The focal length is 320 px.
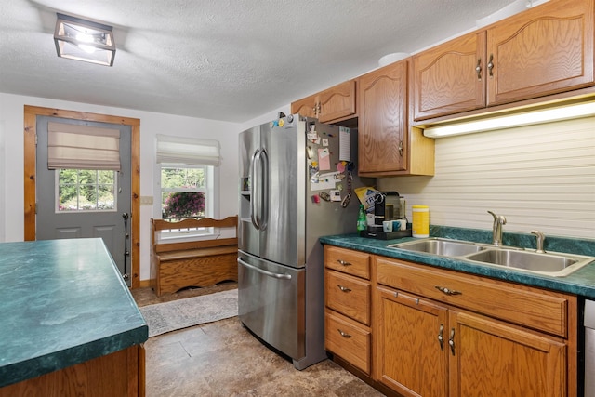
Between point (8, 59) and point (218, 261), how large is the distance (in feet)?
9.07

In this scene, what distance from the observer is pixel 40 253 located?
5.11ft

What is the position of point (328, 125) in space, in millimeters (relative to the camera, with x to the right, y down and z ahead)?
(226, -527, 2291)

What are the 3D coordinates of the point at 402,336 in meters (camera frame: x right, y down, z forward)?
(0.58, 0.76, 1.73)

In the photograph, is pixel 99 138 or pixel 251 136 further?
pixel 99 138

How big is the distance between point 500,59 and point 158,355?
9.45 feet

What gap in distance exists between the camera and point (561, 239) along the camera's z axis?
166cm

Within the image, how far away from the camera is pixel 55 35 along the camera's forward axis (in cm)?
183

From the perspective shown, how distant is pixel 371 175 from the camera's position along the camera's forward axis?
91.7 inches

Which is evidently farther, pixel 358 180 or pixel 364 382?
pixel 358 180

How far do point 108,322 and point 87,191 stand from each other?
3646 mm

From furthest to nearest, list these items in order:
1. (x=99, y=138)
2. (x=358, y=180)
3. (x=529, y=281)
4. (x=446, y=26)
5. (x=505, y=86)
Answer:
(x=99, y=138)
(x=358, y=180)
(x=446, y=26)
(x=505, y=86)
(x=529, y=281)

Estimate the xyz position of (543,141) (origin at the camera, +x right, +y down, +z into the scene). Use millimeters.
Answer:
(1363, -314, 1747)

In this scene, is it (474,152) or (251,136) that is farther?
(251,136)

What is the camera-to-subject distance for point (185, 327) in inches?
111

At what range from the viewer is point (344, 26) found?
78.7 inches

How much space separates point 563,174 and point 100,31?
2.77 m

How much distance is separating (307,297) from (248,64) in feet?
6.18

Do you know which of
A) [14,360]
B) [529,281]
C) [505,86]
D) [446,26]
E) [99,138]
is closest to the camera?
[14,360]

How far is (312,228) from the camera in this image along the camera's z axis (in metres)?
2.24

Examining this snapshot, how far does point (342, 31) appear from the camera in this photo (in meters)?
2.05

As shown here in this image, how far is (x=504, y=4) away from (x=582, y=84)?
73cm

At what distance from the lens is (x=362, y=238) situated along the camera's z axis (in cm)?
222
